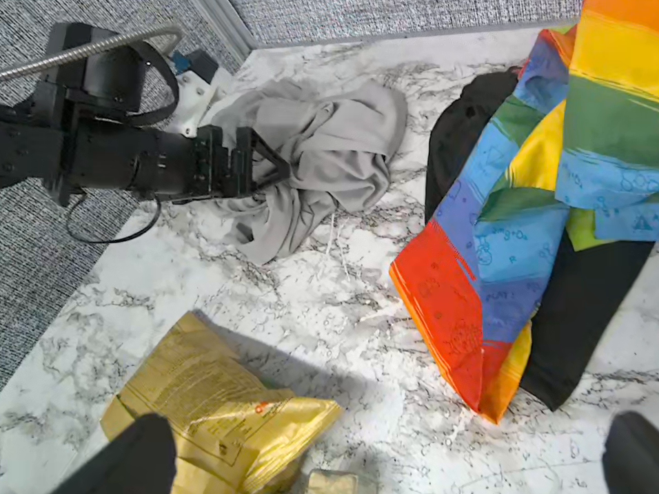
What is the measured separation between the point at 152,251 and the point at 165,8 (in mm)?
428

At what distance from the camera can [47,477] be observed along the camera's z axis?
22.96 inches

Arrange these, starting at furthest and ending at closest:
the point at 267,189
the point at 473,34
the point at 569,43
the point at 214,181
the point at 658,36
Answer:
the point at 473,34
the point at 267,189
the point at 214,181
the point at 569,43
the point at 658,36

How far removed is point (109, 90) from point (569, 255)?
40.9 centimetres

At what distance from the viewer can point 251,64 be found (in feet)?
2.841

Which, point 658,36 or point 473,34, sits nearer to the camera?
point 658,36

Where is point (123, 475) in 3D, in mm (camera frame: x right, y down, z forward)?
(-33, 35, 88)

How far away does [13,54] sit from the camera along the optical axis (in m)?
0.694

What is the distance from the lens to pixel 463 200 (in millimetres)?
418

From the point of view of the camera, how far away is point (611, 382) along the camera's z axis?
0.329m

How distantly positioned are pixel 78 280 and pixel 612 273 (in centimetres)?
78.6

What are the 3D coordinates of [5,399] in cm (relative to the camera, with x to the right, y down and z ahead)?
(-41.4, 17.9, 70.0)

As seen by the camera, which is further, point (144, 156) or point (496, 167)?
point (144, 156)

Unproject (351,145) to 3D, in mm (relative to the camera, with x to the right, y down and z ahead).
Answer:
(30, -121, 568)

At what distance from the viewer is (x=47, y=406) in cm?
64.7

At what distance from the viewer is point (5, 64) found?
0.692 m

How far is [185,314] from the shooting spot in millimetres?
580

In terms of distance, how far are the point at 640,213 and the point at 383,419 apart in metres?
0.266

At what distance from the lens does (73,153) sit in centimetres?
39.6

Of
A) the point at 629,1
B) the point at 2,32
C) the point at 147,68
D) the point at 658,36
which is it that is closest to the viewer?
the point at 658,36

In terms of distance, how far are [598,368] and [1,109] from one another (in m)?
0.477

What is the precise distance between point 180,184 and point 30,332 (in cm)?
47.8

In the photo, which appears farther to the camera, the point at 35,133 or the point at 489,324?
the point at 35,133
